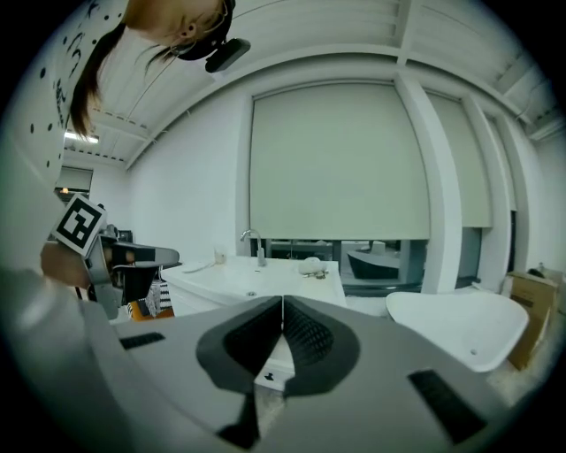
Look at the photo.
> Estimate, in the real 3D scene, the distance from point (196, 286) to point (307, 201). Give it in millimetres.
approx. 931 millimetres
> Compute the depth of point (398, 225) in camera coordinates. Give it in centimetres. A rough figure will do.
approx. 86 centimetres
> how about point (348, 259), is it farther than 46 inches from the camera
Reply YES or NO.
YES
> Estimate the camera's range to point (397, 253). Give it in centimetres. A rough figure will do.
approx. 132 centimetres
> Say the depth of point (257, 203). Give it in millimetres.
approx. 1186 millimetres
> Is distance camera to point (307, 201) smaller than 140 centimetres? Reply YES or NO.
YES
